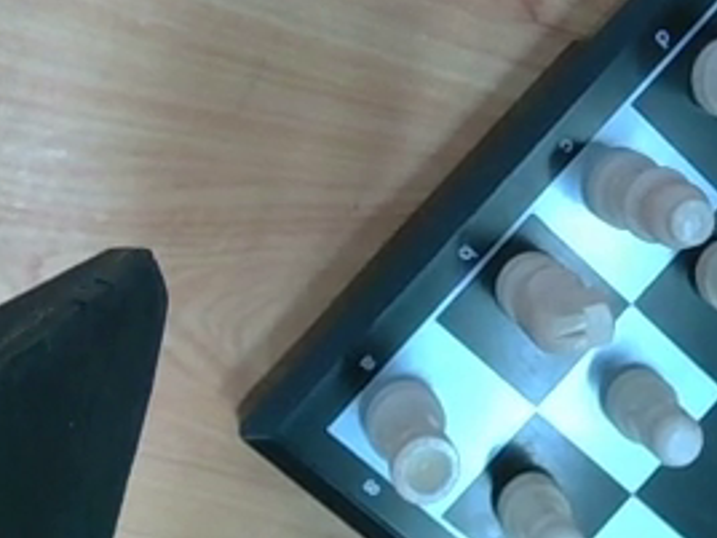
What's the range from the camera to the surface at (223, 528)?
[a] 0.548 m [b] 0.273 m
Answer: [b] 0.273 m
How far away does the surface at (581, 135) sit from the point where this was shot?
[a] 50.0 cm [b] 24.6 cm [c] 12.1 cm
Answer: [b] 24.6 cm
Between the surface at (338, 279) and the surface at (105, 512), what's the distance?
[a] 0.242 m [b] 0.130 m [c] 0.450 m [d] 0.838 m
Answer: [b] 0.130 m
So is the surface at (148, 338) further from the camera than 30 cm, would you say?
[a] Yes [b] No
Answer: [b] No
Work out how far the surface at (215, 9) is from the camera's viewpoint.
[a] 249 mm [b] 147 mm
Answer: [a] 249 mm
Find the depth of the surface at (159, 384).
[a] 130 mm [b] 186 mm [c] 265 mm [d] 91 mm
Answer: [c] 265 mm
